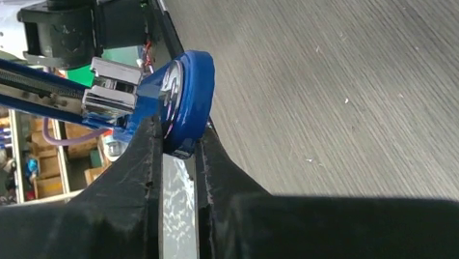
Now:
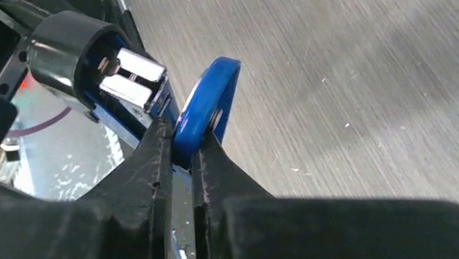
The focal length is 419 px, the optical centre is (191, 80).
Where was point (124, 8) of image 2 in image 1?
[164, 9]
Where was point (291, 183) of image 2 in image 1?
[308, 176]
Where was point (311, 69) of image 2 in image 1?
[305, 39]
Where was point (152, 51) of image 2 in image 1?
[186, 47]
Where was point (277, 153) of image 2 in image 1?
[291, 142]
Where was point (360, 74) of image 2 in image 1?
[348, 36]
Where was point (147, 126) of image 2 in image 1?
moved
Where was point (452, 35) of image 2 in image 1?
out of view
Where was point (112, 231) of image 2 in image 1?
on the gripper
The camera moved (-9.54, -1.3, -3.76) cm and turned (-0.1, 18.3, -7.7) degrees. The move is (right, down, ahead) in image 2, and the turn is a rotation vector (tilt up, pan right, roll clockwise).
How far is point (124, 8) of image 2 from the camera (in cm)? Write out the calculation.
In image 1: (164, 9)
Lens distortion: small
Corrected for the turn = (164, 9) rotated by (0.1, -18.3, 7.7) degrees = (33, -10)
Shift in x = 33 − 124 = -91 px
Pixels from centre = 33 − 191 = -158 px
Depth = (focal length × move right − pixels from centre × move ahead) / shift = (419 × (-9.54) − (-158) × (-3.76)) / (-91) = (-3997.26 − 594.08) / (-91) = -4591.34 / (-91) = 50.5 cm
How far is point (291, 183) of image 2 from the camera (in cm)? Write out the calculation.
In image 1: (308, 176)
Lens distortion: small
Corrected for the turn = (308, 176) rotated by (0.1, -18.3, 7.7) degrees = (158, 178)
Shift in x = 158 − 291 = -133 px
Pixels from centre = 158 − 191 = -33 px
Depth = (focal length × move right − pixels from centre × move ahead) / shift = (419 × (-9.54) − (-33) × (-3.76)) / (-133) = (-3997.26 − 124.08) / (-133) = -4121.34 / (-133) = 31.0 cm
